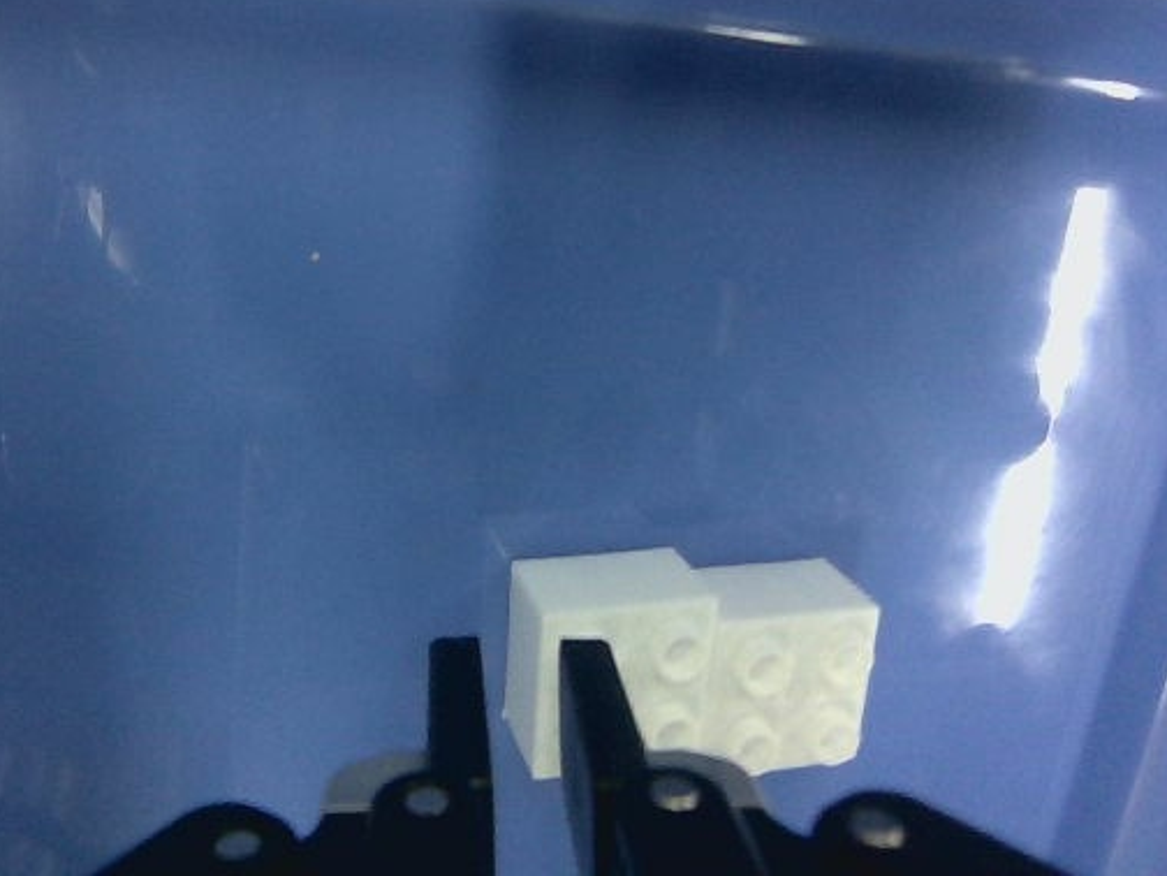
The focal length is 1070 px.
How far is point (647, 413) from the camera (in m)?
0.189
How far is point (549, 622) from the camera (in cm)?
17.4
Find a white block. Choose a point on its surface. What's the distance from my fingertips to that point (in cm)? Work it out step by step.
Where the fingertips would meet: pixel (520, 709), depth: about 16.0 cm
White block: pixel (793, 638), depth: about 18.5 cm
Forward = object depth - fingertip depth = 18.5 - 16.0 = 2.5 cm
Right of the fingertips: about 4.9 cm
Down from the fingertips: about -0.3 cm
Distance = sqrt(forward^2 + right^2 + down^2) = sqrt(2.5^2 + 4.9^2 + (-0.3)^2) = 5.5 cm
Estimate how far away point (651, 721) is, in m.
0.179
